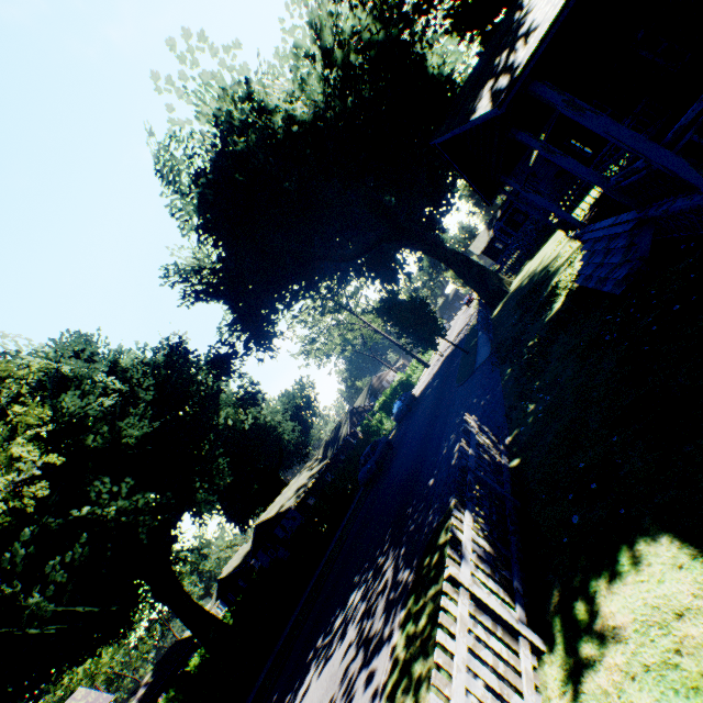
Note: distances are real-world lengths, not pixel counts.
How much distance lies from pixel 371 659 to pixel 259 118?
28.8m

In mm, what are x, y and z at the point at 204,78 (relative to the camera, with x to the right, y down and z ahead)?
(-9823, -18286, 23547)

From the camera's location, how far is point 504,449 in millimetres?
8008

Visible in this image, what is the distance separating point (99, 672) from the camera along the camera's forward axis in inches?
2864

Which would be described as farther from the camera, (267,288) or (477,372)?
(267,288)

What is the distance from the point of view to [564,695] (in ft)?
11.3

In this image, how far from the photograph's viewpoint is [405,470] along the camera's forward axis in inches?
682

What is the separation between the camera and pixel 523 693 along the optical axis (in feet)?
11.5

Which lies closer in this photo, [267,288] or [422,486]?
[422,486]

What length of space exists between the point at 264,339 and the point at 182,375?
7.60 meters

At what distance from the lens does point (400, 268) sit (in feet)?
123

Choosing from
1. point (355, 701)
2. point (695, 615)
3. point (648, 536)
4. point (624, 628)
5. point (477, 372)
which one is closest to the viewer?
point (695, 615)

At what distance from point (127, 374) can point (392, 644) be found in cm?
2705

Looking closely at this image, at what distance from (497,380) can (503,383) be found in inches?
41.6

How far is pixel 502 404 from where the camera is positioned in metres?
11.0

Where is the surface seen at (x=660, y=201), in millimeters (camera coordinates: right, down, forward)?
(6089, -2953, 6922)

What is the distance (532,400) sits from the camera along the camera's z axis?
916cm

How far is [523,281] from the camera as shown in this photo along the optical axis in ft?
83.1

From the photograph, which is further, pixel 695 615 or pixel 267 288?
pixel 267 288

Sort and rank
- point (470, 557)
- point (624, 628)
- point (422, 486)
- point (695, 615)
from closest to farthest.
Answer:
point (695, 615) < point (624, 628) < point (470, 557) < point (422, 486)

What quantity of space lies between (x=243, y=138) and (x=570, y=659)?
3144cm

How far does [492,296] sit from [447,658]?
3046cm

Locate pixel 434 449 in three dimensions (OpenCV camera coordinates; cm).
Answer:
(353, 418, 1495)
